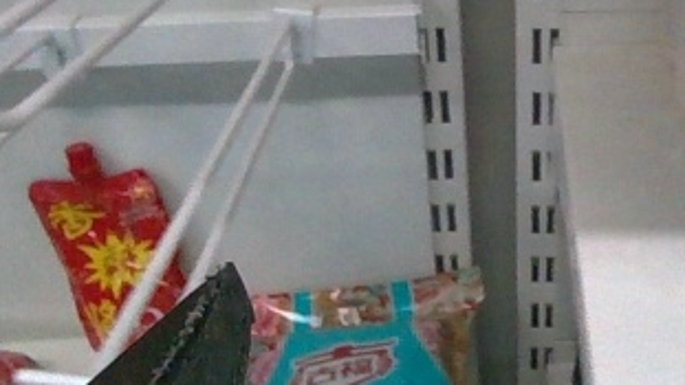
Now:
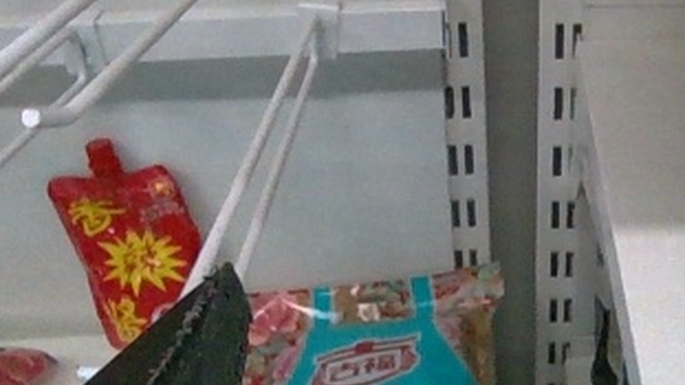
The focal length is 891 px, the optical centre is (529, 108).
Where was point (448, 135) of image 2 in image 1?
[426, 139]
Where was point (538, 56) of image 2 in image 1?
[516, 60]
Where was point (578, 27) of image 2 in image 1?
[554, 32]
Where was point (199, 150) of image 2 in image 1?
[179, 154]
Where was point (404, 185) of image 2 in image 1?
[383, 190]
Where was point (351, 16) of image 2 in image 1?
[326, 21]
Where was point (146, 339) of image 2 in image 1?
on the gripper
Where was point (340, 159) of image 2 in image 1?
[319, 163]
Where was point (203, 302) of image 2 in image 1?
on the gripper
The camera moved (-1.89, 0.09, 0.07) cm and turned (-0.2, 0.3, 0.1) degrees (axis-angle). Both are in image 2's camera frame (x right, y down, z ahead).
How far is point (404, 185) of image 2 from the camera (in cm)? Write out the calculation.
Match in image 1: (383, 190)
Lens distortion: small
Corrected for the turn = (383, 190) rotated by (0.2, -0.3, -0.1) degrees = (378, 187)
Disparity in x = 378 - 404 = -26 px
Pixels from centre = 378 - 529 = -151 px
Depth = (focal length × move right - pixels from centre × move ahead) / disparity = (891 × (-1.89) - (-151) × 0.07) / (-26) = (-1683.99 - (-10.57)) / (-26) = -1673.42 / (-26) = 64.4 cm
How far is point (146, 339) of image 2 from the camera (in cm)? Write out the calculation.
Match in image 1: it moves with the camera, so can't triangulate
Estimated depth ≈ 8.5 cm
